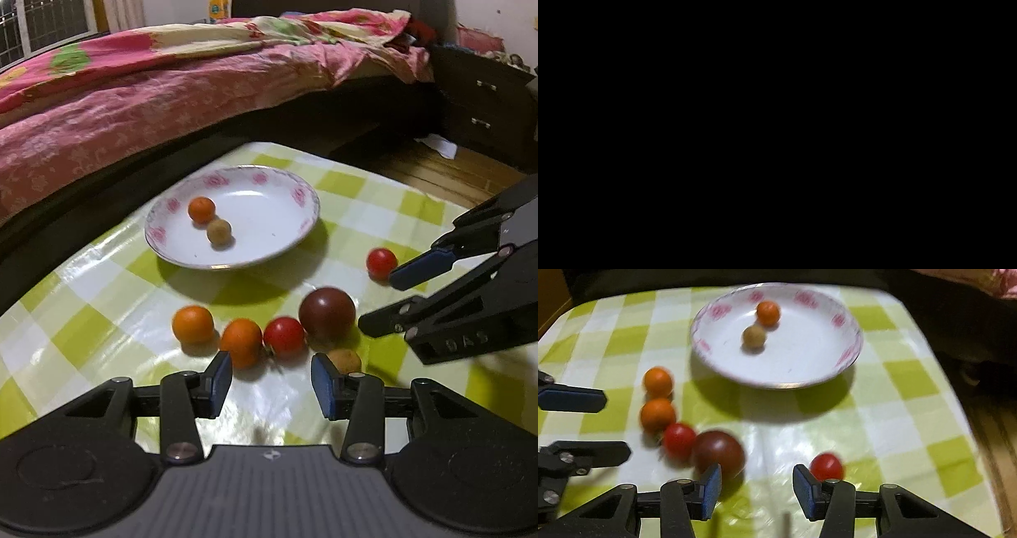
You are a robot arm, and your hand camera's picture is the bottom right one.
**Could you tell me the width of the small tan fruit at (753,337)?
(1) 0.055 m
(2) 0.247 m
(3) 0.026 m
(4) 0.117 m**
3

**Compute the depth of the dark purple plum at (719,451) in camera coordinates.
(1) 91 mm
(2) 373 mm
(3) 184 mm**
3

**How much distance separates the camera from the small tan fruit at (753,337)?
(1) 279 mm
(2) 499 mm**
1

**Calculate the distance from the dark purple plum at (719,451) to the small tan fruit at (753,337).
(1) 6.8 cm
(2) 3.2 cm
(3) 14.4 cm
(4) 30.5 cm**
3

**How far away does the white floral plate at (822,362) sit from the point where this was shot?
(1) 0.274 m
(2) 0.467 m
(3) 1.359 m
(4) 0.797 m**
1

